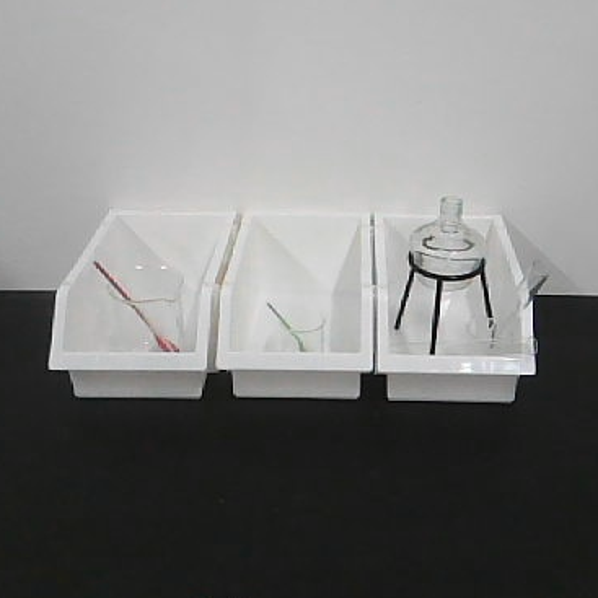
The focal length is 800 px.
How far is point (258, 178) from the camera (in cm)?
95.8
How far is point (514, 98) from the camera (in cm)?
90.4
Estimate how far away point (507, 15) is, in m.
0.870
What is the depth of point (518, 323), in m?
0.798
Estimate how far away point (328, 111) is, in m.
0.921
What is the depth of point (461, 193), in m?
0.956
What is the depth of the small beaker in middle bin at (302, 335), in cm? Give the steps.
True span ≈ 5.8 cm
Edges: (277, 335), (328, 335)
Span in pixels = 328 − 277 = 51 px
Depth = focal length × true span ÷ span in pixels = 800 × 5.8 ÷ 51 = 91.0 cm
